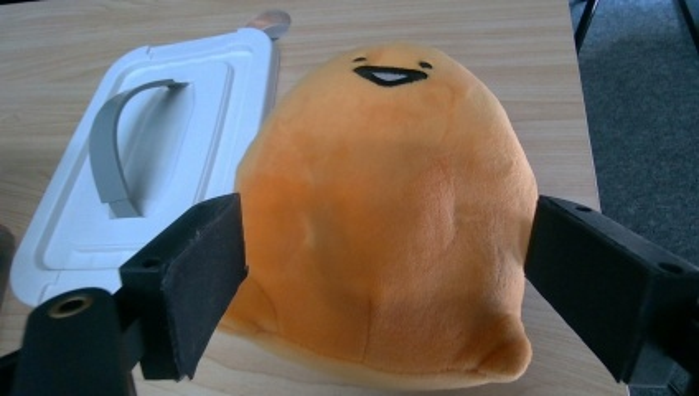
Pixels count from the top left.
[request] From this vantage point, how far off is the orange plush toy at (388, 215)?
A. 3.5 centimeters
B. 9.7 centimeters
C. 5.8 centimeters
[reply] B. 9.7 centimeters
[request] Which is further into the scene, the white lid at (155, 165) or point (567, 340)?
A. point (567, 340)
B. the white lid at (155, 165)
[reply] B. the white lid at (155, 165)
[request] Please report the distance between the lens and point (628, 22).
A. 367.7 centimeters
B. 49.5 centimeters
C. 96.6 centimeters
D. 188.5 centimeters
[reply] C. 96.6 centimeters
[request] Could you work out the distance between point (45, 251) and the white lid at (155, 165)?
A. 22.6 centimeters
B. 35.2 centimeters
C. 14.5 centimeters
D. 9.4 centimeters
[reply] D. 9.4 centimeters
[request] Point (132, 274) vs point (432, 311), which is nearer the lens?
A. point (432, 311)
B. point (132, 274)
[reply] B. point (132, 274)
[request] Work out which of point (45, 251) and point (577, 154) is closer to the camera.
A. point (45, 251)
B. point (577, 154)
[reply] B. point (577, 154)
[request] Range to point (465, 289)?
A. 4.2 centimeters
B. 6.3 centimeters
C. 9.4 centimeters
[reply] C. 9.4 centimeters
